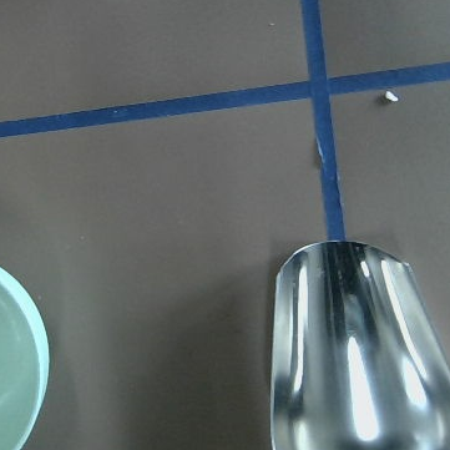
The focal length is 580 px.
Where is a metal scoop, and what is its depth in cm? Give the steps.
Pixel: (364, 392)
Opposite edges: (273, 357), (443, 357)
Size in the image = 443 − 273 = 170 px
Real size ≈ 8.9 cm
Distance = focal length × real size ÷ size in the image = 580 × 8.9 ÷ 170 = 30.4 cm
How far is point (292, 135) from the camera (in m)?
0.341
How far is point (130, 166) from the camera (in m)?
0.359
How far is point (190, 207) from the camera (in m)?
0.352
